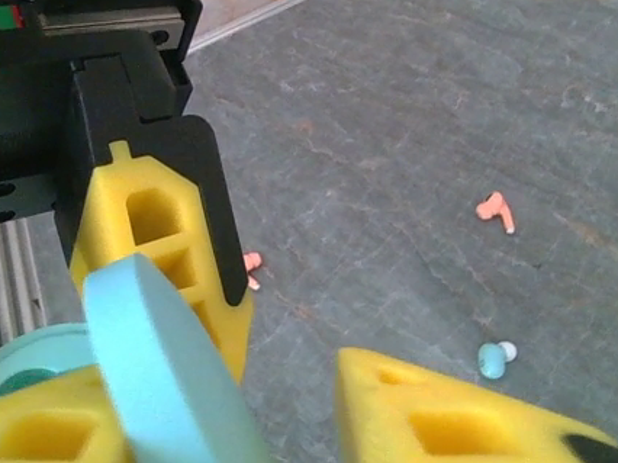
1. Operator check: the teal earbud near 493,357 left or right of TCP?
Right
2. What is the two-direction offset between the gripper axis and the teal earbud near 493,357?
15.2 centimetres to the right, then 19.2 centimetres down
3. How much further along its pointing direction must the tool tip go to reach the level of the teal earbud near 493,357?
19.5 centimetres
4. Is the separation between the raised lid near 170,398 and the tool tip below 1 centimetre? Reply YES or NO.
NO
